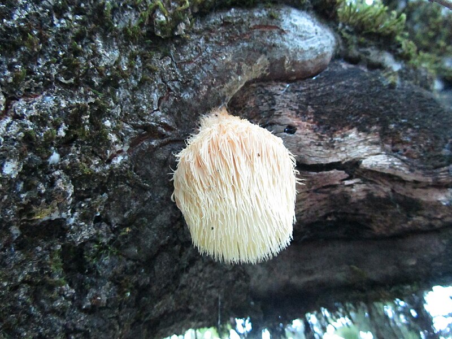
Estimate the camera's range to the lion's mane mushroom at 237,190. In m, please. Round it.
0.38 m
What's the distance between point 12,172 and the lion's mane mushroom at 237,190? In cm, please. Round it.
20 cm
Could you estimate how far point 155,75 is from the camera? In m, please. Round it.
0.39 m
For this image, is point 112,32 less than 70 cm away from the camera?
Yes
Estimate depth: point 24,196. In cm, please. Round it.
32 cm
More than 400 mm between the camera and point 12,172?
No
